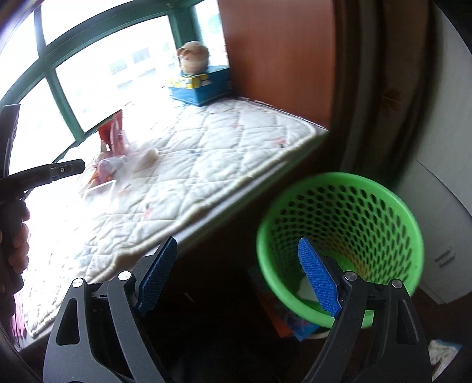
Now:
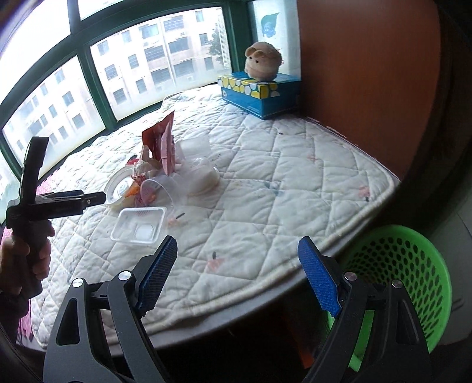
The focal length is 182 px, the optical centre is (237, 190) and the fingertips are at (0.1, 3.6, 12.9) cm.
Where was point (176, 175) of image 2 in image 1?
[124, 156]
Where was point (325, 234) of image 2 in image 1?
[236, 177]
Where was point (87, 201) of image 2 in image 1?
[61, 169]
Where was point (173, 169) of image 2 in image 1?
[121, 152]
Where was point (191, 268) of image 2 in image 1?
[132, 220]
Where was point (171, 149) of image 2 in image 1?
[122, 137]
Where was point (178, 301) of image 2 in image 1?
[119, 244]
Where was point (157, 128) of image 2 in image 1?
[110, 125]
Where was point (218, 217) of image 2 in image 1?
[154, 181]
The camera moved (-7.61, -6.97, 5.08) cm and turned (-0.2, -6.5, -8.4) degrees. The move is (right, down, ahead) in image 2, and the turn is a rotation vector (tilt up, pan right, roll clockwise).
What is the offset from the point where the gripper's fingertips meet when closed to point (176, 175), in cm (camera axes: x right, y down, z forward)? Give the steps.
Match in image 1: (124, 156)
Lens distortion: too large to triangulate
Estimated depth ≈ 25.5 cm
Right of the camera ≈ -8.9 cm
Down from the camera ≈ -2.2 cm
From the fingertips = (right, down, depth) - fingertips = (-8.9, -2.2, 25.5) - (0.1, 3.6, 12.9) = (-9.0, -5.8, 12.6) cm
If I closed now, would that point be between the fingertips? no
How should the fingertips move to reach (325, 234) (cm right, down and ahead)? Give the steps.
Match in image 1: (236, 177)
Lens distortion: too large to triangulate
Estimated depth ≈ 19.5 cm
Right of the camera ≈ 10.5 cm
Down from the camera ≈ 5.3 cm
From the fingertips = (right, down, depth) - fingertips = (10.5, 5.3, 19.5) - (0.1, 3.6, 12.9) = (10.4, 1.7, 6.6) cm
If I closed now, would that point be between the fingertips? no
